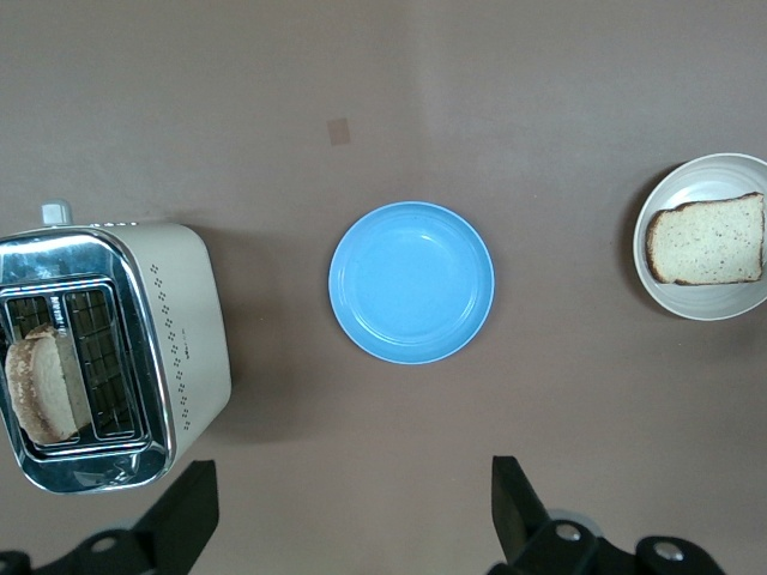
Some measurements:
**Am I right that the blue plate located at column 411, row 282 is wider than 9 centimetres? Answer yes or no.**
yes

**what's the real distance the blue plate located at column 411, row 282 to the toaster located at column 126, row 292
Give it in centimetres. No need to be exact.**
31 centimetres

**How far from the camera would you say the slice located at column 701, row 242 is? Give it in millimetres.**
553 millimetres

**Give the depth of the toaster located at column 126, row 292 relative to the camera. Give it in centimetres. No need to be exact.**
40 centimetres

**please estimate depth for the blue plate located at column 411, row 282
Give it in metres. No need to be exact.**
0.58 metres

